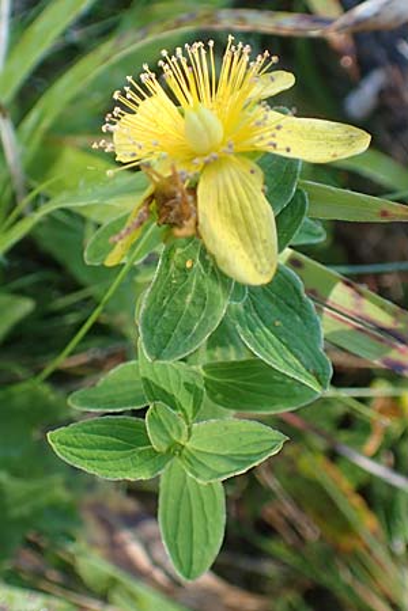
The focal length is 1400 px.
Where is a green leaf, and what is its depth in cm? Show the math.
Location: (284, 330)
Edge pixels: (257, 287), (321, 389)
Apparent size = √((321 − 257)² + (389 − 287)²) = 120 px
True size ≈ 1.3 cm
Depth = focal length × true size / apparent size = 1400 × 1.3 / 120 = 15.2 cm
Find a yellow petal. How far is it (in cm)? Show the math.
Location: (237, 220)
Edge pixels: (221, 159), (255, 284)
Apparent size = √((255 − 221)² + (284 − 159)²) = 130 px
True size ≈ 1.4 cm
Depth = focal length × true size / apparent size = 1400 × 1.4 / 130 = 15.1 cm
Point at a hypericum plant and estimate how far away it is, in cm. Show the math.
Location: (208, 285)
Edge pixels: (176, 566), (237, 45)
Apparent size = √((237 − 176)² + (566 − 45)²) = 525 px
True size ≈ 5.8 cm
Depth = focal length × true size / apparent size = 1400 × 5.8 / 525 = 15.5 cm
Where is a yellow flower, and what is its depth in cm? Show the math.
Location: (221, 145)
Edge pixels: (163, 53), (275, 268)
Apparent size = √((275 − 163)² + (268 − 53)²) = 242 px
True size ≈ 2.6 cm
Depth = focal length × true size / apparent size = 1400 × 2.6 / 242 = 15.0 cm
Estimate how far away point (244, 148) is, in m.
0.15
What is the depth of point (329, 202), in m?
0.16
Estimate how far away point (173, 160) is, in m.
0.15
